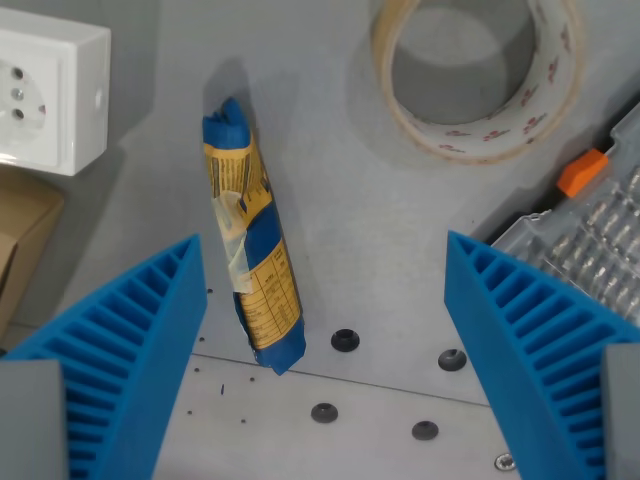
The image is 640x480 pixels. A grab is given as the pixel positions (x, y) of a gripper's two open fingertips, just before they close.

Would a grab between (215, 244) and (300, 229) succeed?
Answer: Yes

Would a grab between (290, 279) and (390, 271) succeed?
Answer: No

